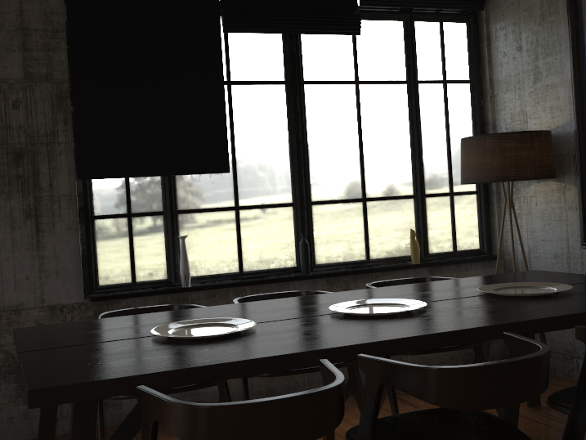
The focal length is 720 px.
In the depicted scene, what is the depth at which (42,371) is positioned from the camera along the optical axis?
288 centimetres

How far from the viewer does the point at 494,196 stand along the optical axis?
6895 millimetres

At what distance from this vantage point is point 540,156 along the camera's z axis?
582 centimetres

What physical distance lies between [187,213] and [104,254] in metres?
0.74

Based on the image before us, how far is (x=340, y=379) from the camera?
257 centimetres

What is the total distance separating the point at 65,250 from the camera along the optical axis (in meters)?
5.34

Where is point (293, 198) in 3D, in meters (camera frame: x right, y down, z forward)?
(0.00, -0.18, 6.18)

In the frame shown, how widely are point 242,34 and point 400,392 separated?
10.6ft

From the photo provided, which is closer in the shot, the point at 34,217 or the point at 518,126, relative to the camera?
the point at 34,217

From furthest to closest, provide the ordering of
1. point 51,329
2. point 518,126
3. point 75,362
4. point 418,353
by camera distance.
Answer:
point 518,126
point 418,353
point 51,329
point 75,362

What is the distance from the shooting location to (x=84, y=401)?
9.06ft

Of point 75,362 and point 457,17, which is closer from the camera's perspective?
point 75,362

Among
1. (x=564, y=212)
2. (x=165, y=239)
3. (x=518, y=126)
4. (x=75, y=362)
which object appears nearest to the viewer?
(x=75, y=362)

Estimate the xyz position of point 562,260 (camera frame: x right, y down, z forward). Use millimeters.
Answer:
(2247, 337, 6215)

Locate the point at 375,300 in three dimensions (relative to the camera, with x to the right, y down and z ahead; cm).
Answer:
(47, 46, 423)

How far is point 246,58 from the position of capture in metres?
6.01

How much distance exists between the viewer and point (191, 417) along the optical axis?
2.33 meters

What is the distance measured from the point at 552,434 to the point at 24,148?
13.6 feet

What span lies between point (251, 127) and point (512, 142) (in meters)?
2.09

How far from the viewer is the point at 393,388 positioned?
4862 millimetres

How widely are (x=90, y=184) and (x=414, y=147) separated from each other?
292cm

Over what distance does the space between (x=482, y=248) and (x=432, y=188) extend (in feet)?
2.52
